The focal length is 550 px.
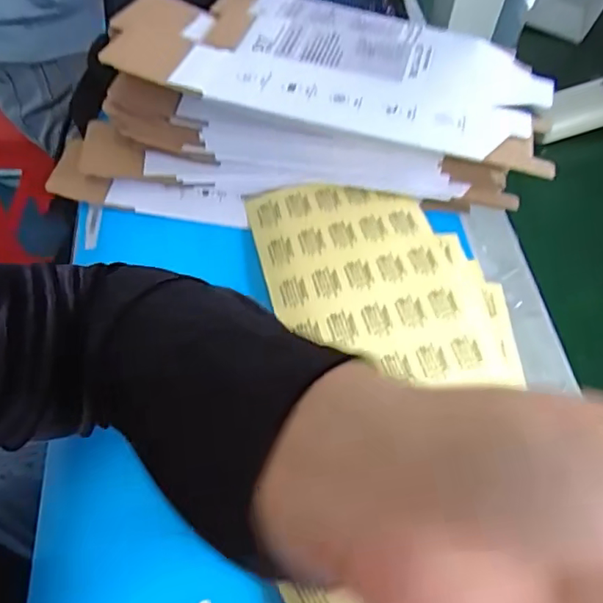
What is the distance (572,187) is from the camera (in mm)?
538

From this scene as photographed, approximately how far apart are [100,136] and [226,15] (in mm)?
136

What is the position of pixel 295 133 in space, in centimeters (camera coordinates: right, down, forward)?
(-0.4, -11.8, 38.1)

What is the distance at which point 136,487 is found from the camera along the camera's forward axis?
11.76 inches

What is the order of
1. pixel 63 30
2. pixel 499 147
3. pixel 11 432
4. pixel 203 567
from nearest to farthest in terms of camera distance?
pixel 11 432 → pixel 203 567 → pixel 499 147 → pixel 63 30

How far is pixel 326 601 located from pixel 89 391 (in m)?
0.15

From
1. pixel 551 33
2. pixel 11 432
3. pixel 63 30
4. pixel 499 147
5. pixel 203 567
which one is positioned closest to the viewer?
pixel 11 432

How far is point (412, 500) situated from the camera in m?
0.11

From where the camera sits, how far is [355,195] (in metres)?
0.41

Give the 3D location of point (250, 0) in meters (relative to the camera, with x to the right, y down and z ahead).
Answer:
(-0.040, -0.235, 0.424)

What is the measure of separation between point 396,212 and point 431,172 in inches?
1.45

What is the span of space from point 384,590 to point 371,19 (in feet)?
1.33

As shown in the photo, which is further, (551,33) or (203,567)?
(551,33)

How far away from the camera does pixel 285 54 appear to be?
0.38m

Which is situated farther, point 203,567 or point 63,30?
point 63,30

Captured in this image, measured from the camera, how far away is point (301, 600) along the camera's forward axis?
0.887ft

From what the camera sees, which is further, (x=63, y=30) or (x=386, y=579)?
(x=63, y=30)

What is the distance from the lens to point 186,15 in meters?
0.39

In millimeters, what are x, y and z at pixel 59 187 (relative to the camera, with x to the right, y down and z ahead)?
(-185, -87, 415)

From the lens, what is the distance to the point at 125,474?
30.0cm

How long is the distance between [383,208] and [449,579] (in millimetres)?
321

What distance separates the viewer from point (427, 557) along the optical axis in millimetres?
112

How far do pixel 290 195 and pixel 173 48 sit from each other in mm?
129
